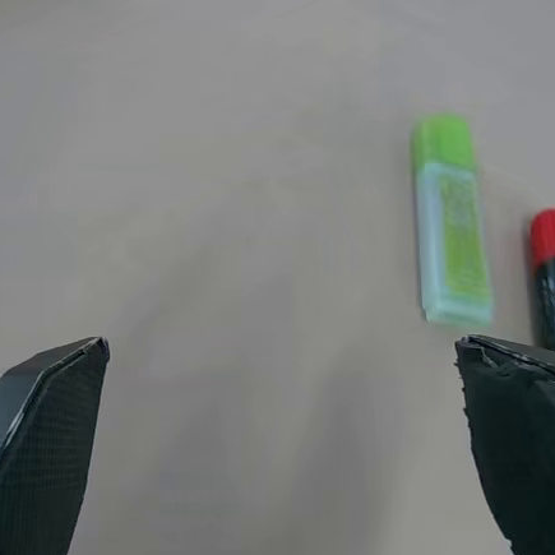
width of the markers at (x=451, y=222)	2.7 cm.
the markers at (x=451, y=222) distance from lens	21.7 cm.
